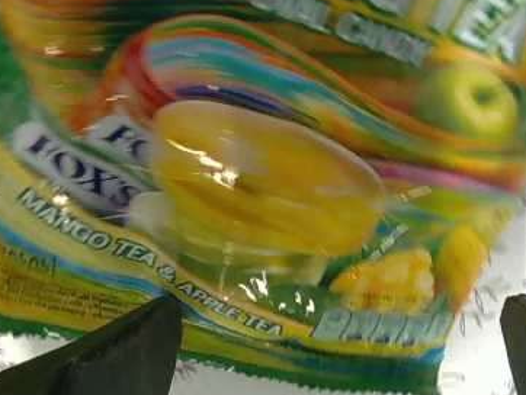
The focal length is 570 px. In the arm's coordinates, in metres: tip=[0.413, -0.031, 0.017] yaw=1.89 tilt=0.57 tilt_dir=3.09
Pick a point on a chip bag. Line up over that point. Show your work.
Chip bag: pixel (262, 105)
Going straight down, the gripper lands at: (331, 288)
Offset right in the image ≈ -0.019 m
Offset up in the image ≈ 0.055 m
Image right, in the arm's axes = (cos(yaw), sin(yaw)) = (cos(1.89), sin(1.89)) = (-0.314, 0.949)
Image up, in the arm's axes = (-sin(yaw), cos(yaw)) = (-0.949, -0.314)
Move = offset right × image right + offset up × image up = -0.019 × (-0.314, 0.949) + 0.055 × (-0.949, -0.314) = (-0.046, -0.035) m
New position = tip + move = (0.413, -0.031) + (-0.046, -0.035) = (0.367, -0.066) m
Distance to move = √((-0.046)² + (-0.035)²) = 0.058 m
Lined up before the move (within 0.02 m)? 0.058 ≥ 0.02, so no
